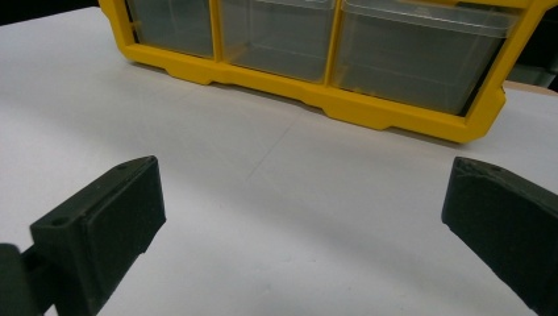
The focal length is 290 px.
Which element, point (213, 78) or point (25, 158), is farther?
point (213, 78)

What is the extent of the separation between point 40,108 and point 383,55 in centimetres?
31.4

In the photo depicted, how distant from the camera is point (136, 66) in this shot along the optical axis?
348mm

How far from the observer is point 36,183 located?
0.640 feet

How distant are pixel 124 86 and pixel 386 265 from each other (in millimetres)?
304

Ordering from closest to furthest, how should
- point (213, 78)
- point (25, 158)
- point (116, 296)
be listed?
point (116, 296)
point (25, 158)
point (213, 78)

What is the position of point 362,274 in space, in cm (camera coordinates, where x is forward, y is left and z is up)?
(15.4, -4.6, -6.3)

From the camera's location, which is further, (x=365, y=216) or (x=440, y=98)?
(x=440, y=98)

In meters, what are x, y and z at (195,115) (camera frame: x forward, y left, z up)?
(0.270, 0.078, 0.041)

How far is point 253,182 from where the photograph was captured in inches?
8.07

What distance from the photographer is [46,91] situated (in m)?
0.291

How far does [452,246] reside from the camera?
168 mm

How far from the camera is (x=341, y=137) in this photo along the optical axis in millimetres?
250

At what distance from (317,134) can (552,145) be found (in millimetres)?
206

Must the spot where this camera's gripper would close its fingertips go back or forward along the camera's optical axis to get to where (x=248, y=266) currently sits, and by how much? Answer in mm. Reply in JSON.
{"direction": "forward", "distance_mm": 43}

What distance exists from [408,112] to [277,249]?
161 millimetres

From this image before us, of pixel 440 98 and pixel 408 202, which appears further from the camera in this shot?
pixel 440 98

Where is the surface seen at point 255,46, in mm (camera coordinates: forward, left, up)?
(275, 21, 108)

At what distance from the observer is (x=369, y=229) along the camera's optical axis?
6.96 inches

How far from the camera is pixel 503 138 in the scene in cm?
25.6

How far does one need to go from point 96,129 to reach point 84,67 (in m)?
0.144

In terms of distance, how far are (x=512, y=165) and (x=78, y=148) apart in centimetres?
34.7

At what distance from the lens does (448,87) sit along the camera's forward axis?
0.735 ft

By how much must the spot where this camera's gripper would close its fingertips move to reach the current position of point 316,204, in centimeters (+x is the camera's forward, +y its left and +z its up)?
(7.9, -1.7, -2.2)

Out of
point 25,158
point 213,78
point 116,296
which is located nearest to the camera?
point 116,296

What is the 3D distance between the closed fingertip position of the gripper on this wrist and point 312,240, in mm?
71

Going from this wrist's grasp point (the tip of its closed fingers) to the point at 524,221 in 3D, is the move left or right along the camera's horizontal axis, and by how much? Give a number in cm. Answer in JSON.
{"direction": "right", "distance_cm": 4.9}
